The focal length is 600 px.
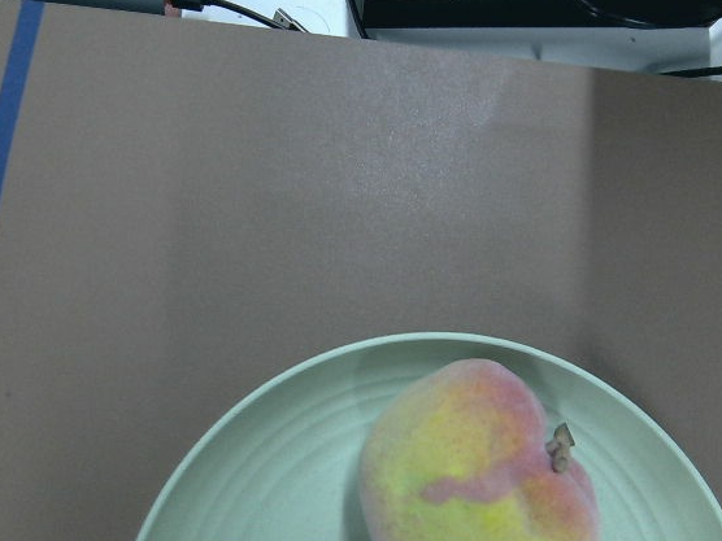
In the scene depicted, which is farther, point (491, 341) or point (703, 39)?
point (703, 39)

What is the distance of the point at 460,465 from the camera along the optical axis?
171 mm

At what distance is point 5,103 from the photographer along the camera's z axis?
26.3 cm

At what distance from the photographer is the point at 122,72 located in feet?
0.88

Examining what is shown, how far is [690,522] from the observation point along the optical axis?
0.22 meters

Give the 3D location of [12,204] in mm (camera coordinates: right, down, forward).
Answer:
(-148, -28, 256)

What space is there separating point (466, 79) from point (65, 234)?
0.19 metres

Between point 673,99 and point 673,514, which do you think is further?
point 673,99

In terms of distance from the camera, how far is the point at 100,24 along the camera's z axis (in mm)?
270

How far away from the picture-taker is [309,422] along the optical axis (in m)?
0.23

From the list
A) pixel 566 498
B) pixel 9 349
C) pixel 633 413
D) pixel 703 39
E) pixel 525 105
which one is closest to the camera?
pixel 566 498

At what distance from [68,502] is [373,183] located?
0.591ft

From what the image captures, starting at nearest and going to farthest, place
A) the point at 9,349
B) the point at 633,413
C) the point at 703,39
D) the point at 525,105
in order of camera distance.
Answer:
the point at 633,413, the point at 9,349, the point at 525,105, the point at 703,39

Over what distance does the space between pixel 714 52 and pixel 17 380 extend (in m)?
0.43

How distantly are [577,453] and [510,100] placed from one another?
0.507 feet

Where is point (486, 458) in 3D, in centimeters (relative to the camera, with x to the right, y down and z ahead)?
(3.6, 5.4, 17.1)

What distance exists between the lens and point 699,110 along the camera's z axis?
0.27 m

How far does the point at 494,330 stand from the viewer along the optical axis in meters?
0.25

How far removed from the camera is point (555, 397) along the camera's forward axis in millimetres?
232

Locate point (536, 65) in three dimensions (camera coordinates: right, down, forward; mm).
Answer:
(80, -94, 274)

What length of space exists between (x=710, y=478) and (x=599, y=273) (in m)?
0.10

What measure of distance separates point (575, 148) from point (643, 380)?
0.10 meters
